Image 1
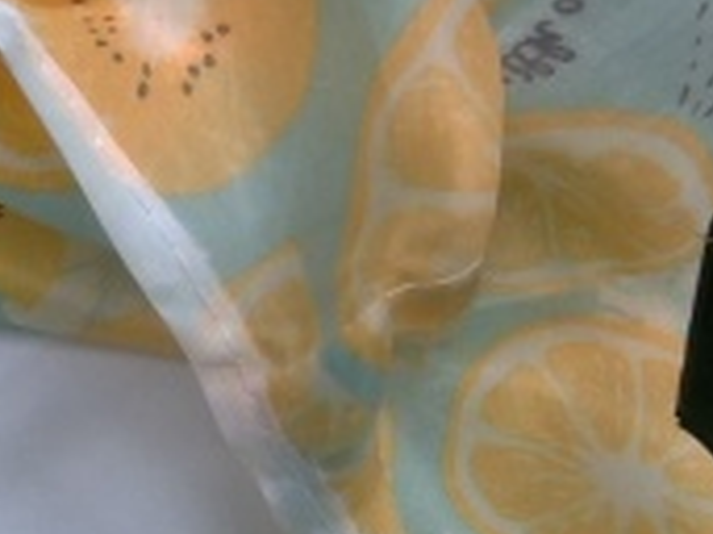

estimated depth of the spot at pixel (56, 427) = 5.7 inches
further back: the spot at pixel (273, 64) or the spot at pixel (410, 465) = The spot at pixel (410, 465)
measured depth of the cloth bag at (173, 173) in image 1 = 2.9 inches
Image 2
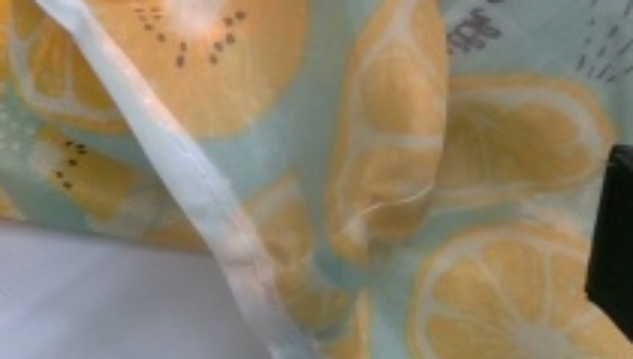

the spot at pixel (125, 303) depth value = 5.7 inches
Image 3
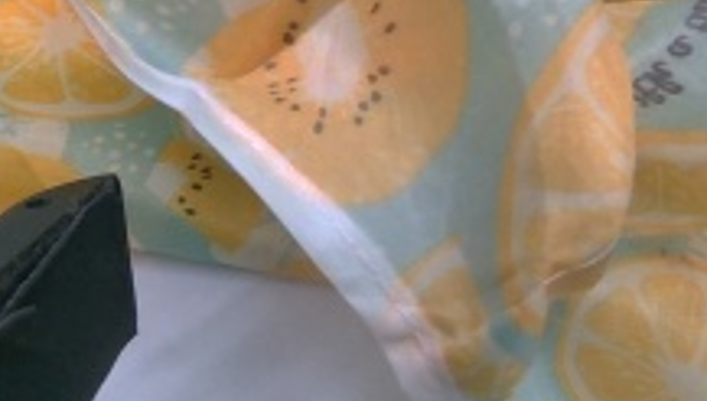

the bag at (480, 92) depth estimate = 2.8 inches
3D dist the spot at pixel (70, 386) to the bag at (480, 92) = 2.1 inches
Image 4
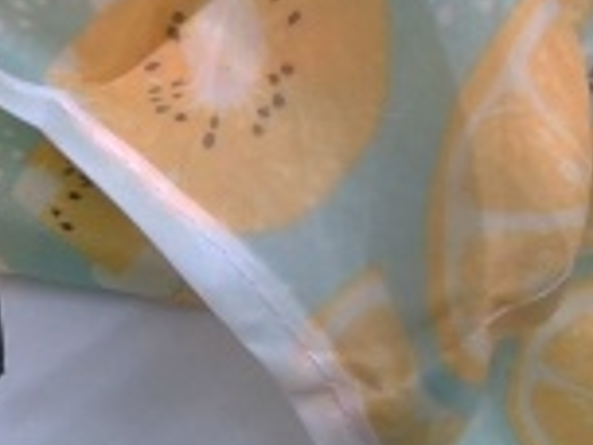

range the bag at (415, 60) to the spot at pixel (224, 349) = 3.6 inches
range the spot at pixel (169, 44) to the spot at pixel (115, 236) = 2.6 inches
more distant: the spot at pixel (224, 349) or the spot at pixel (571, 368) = The spot at pixel (224, 349)
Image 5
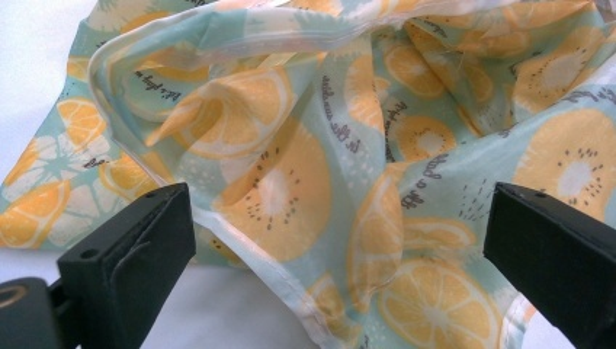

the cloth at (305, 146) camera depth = 3.1 inches
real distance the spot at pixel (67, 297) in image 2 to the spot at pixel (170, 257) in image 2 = 1.0 inches
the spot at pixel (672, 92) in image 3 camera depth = 3.0 inches
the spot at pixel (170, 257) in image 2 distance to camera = 5.9 inches
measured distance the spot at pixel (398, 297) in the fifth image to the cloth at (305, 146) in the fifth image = 2.8 inches
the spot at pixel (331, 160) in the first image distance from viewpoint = 3.1 inches
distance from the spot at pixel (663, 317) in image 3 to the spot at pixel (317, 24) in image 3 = 2.8 inches
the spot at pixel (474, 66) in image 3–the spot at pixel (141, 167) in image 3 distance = 3.5 inches
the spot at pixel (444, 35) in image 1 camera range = 2.9 inches
